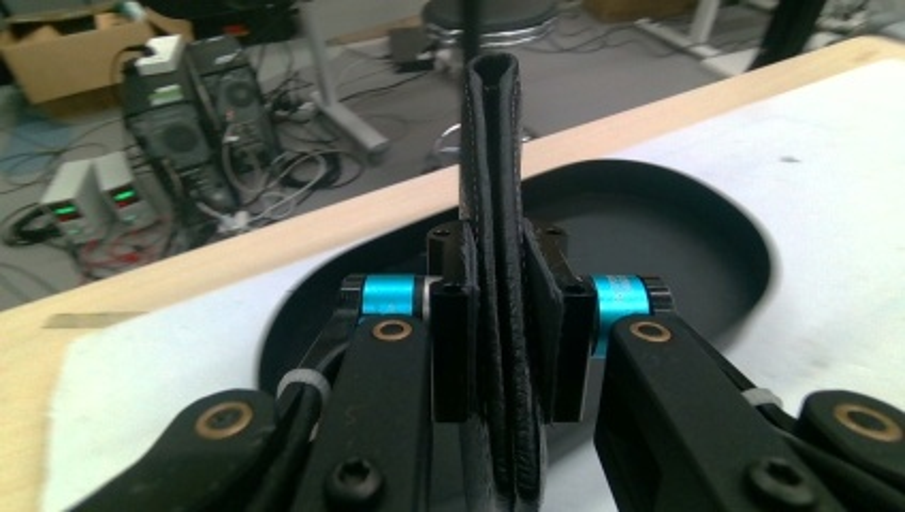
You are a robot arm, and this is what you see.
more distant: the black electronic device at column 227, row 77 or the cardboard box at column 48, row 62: The cardboard box.
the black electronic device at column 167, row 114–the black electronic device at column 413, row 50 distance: 125 cm.
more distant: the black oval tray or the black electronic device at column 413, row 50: The black electronic device.
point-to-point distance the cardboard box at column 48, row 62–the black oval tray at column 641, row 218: 222 cm.
